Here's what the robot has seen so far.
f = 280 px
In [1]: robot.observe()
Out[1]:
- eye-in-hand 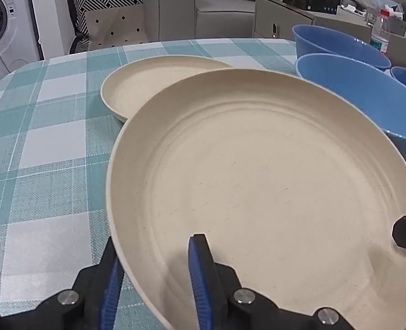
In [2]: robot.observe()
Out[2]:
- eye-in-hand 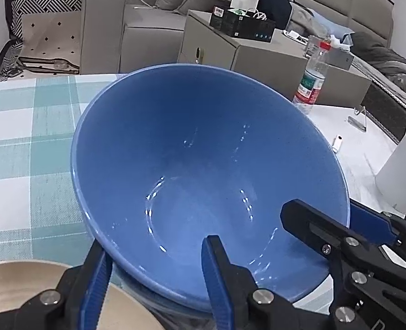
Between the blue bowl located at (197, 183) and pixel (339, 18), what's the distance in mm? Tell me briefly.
About 2757 mm, straight-line.

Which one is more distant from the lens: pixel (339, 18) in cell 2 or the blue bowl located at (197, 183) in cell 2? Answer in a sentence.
The more distant is pixel (339, 18) in cell 2.

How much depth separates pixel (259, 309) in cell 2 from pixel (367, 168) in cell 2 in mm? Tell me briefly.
Looks like 607 mm.

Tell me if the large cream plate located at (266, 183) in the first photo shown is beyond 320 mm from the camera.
no

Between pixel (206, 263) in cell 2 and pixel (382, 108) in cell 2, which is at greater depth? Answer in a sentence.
I think pixel (382, 108) in cell 2.

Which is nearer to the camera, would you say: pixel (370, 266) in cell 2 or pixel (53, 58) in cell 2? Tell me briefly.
Looks like pixel (370, 266) in cell 2.

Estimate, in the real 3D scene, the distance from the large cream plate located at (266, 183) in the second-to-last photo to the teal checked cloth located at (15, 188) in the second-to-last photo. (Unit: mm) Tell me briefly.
Close to 227 mm.

